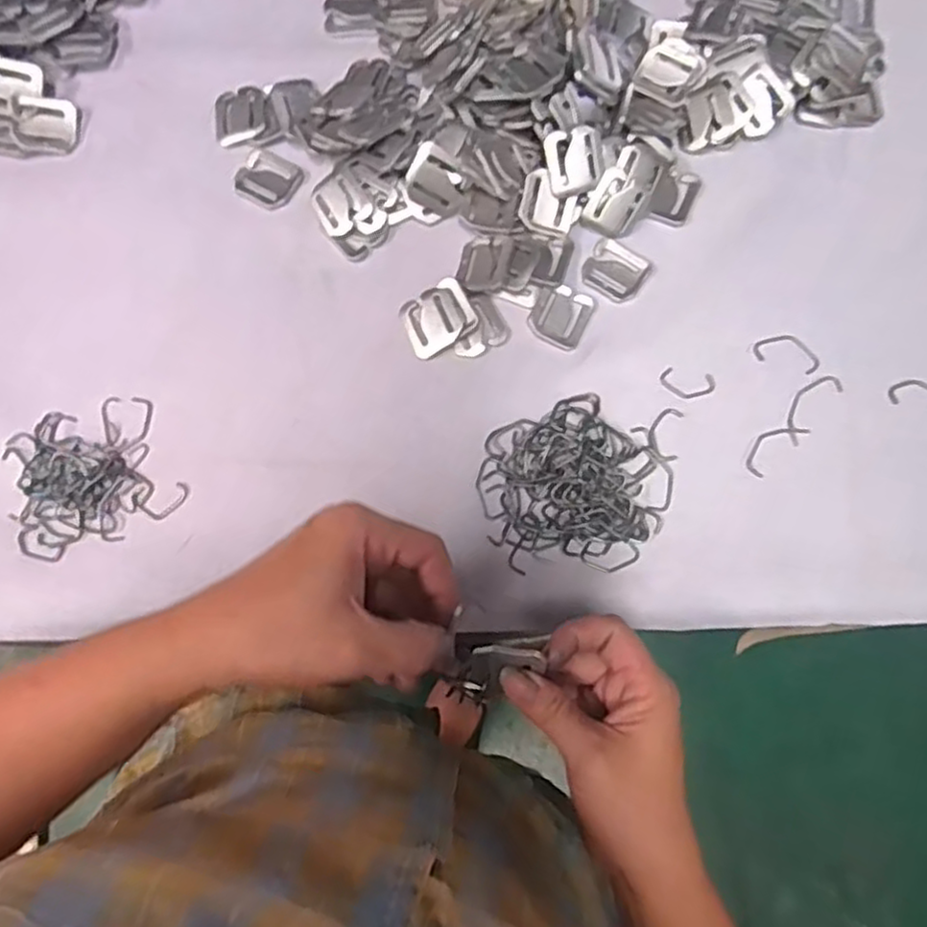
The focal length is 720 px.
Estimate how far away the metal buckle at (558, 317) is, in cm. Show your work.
Edges: (535, 295), (589, 320)
Real span ~ 3.8 cm
Span in the image = sqrt((589 - 535)**2 + (320 - 295)**2) = 60 px
Distance from the camera = focal length * real span / span in the image = 720 * 3.8 / 60 = 45.6 cm
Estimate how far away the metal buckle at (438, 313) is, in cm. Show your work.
Edges: (442, 279), (473, 356)
Real span ~ 5.3 cm
Span in the image = sqrt((473 - 442)**2 + (356 - 279)**2) = 83 px
Distance from the camera = focal length * real span / span in the image = 720 * 5.3 / 83 = 46.0 cm
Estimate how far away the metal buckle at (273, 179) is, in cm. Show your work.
Edges: (240, 166), (292, 196)
Real span ~ 4.0 cm
Span in the image = sqrt((292 - 240)**2 + (196 - 166)**2) = 60 px
Distance from the camera = focal length * real span / span in the image = 720 * 4.0 / 60 = 48.0 cm
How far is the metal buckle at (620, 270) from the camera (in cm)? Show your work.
Edges: (588, 256), (641, 288)
Real span ~ 4.0 cm
Span in the image = sqrt((641 - 588)**2 + (288 - 256)**2) = 62 px
Distance from the camera = focal length * real span / span in the image = 720 * 4.0 / 62 = 46.5 cm
